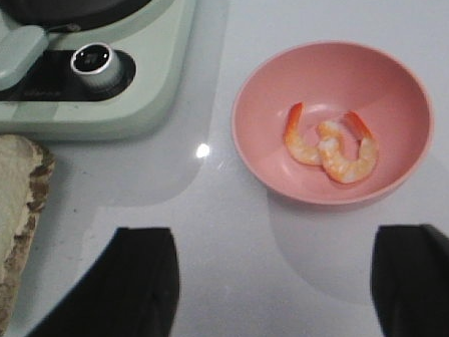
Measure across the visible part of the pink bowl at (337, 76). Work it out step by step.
True span ≈ 13.2 cm
Edges: (232, 122), (432, 122)
Span in the image = 432 − 232 = 200 px
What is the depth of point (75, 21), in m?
0.39
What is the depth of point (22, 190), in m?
0.34
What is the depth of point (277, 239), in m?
0.35
